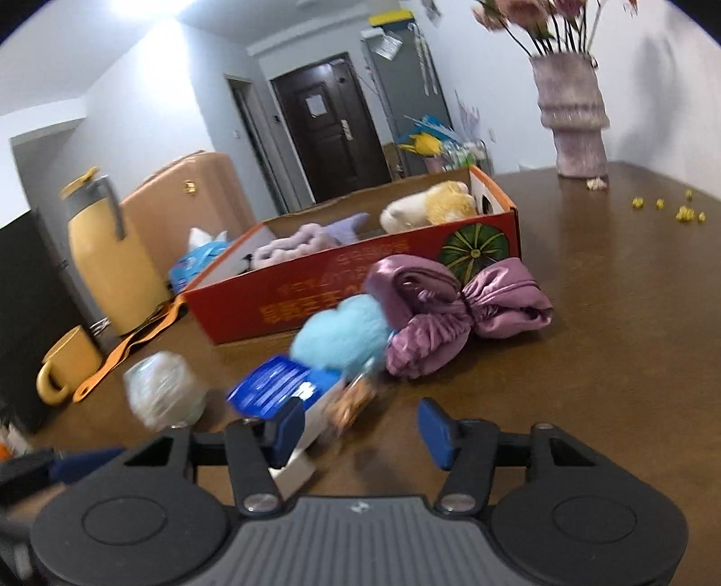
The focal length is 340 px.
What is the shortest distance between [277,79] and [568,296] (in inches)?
197.44

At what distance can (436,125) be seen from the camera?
215.5 centimetres

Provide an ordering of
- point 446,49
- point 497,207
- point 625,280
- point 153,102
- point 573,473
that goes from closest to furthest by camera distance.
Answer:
point 573,473 → point 625,280 → point 497,207 → point 446,49 → point 153,102

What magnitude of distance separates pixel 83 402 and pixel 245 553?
50.5 cm

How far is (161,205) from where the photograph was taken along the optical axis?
1.800ft

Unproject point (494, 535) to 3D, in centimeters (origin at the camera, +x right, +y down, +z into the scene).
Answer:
(2.2, 3.5, 4.5)

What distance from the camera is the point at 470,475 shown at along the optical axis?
2.57 inches

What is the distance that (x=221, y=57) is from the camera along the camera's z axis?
2486 millimetres

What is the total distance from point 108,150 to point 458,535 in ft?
12.355

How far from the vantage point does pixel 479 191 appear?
0.360 metres

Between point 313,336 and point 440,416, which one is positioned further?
point 313,336

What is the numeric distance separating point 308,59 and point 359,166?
5.835ft

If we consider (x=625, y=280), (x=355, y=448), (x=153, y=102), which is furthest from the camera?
(x=153, y=102)

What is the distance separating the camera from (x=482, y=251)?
0.791ft

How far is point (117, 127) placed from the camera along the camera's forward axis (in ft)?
6.976

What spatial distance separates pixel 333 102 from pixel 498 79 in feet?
11.426

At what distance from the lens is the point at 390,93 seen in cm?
240.1

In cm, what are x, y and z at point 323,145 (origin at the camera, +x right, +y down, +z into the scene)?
(-53.7, -251.8, 418.8)

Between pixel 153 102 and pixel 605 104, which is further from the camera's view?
pixel 153 102

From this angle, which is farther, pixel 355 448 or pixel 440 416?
pixel 355 448

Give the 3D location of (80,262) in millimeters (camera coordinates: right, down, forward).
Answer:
(-511, -115, 442)

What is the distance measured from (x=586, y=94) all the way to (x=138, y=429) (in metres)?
0.766

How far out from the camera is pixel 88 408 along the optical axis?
33.1cm
